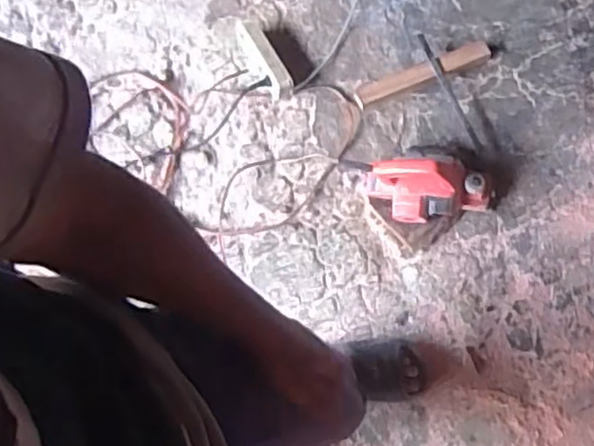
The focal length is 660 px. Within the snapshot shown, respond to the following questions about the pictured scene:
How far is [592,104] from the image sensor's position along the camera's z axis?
138.1cm

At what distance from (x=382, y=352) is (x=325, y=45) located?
0.715 meters

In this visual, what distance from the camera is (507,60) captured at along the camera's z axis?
1443 millimetres

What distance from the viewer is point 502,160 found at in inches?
54.58

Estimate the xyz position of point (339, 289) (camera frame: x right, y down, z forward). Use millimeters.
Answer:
(100, 135, 1377)

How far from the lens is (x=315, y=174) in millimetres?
1441

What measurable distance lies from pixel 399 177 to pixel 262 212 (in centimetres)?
32.2

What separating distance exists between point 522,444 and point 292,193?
2.275ft

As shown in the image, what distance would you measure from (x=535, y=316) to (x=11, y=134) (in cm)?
118.4

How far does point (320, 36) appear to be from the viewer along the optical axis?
153.9 centimetres

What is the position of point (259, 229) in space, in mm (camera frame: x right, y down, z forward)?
(-67, 9, 1444)

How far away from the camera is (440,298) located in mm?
1329

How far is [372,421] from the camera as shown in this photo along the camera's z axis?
129.6 cm

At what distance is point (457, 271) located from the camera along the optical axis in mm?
1339

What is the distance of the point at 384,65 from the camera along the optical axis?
1.477 meters

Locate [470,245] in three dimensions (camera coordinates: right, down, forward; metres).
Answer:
(0.372, 0.046, 1.342)
